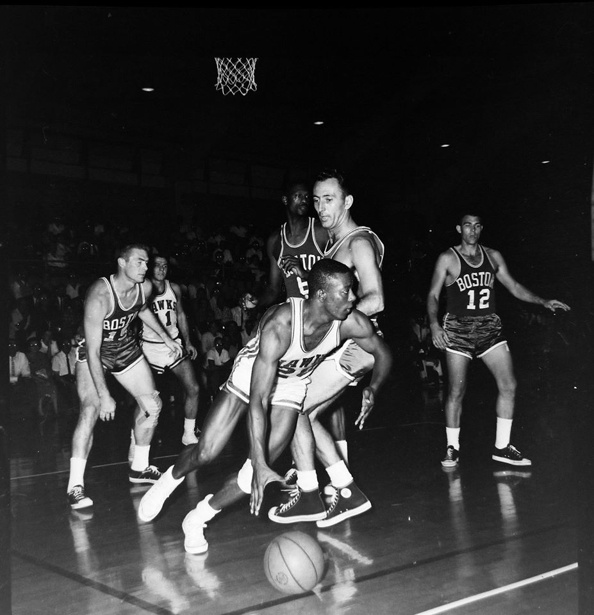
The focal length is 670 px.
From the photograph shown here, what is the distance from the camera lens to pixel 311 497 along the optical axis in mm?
4227

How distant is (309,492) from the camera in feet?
13.9

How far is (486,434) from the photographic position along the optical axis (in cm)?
713

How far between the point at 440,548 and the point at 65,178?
11.8 m

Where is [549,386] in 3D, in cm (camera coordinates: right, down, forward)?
(494, 155, 1309)

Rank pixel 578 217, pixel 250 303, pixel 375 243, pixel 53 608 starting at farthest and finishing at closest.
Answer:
1. pixel 250 303
2. pixel 375 243
3. pixel 578 217
4. pixel 53 608

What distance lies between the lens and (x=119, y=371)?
16.9 ft

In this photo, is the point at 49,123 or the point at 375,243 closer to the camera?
the point at 375,243

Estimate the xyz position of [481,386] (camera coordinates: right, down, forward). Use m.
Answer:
(3.46, 1.48, 12.54)

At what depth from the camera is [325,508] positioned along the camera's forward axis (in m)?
4.29

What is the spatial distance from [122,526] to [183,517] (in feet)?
1.27

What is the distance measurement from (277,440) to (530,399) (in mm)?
8196

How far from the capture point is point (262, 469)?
3158 millimetres

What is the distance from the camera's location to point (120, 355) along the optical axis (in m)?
5.16

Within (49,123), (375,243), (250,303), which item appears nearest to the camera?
(375,243)

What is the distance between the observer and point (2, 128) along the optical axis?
2.30 m

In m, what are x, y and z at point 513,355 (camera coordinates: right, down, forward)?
(4.76, 1.05, 14.71)

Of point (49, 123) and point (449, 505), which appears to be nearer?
point (449, 505)

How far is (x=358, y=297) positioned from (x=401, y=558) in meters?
1.72

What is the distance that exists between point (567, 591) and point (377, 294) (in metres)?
1.92

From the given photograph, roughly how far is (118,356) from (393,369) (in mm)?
8830

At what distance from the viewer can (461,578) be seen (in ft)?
10.1
